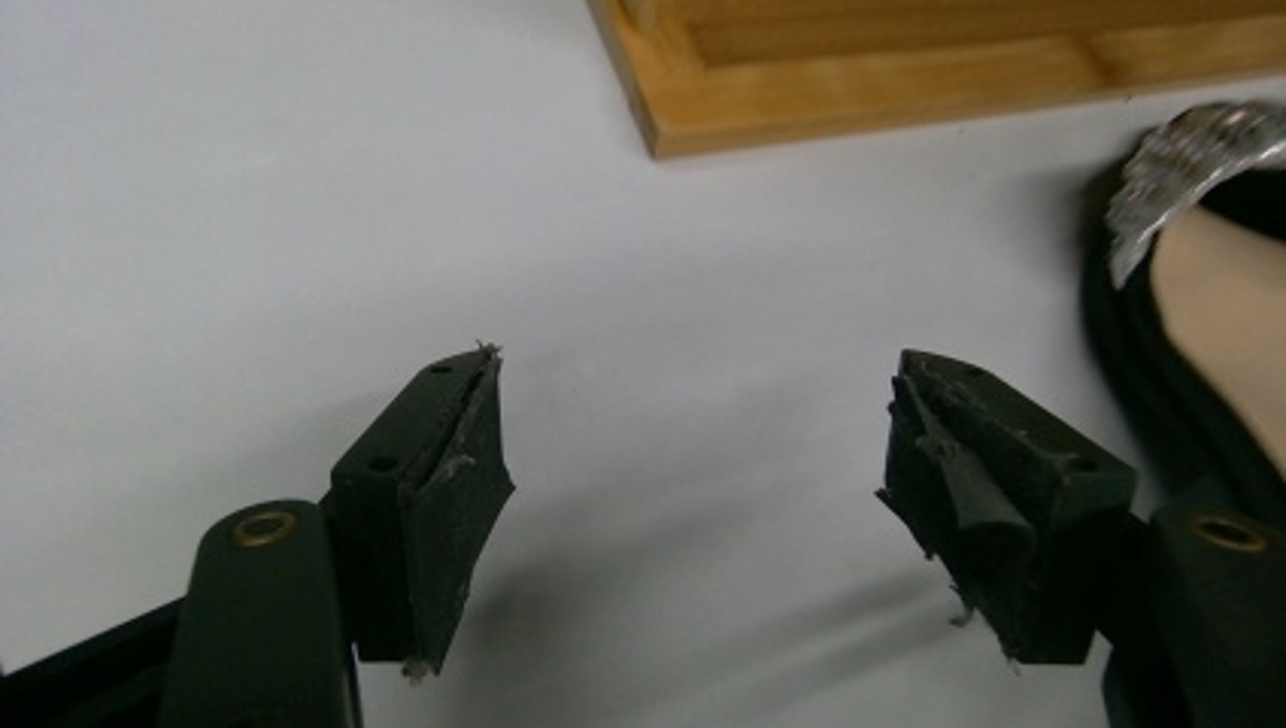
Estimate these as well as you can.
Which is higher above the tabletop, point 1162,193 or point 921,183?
point 1162,193
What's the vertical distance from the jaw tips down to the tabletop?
2.6 centimeters
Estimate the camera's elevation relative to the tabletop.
12.8 centimeters
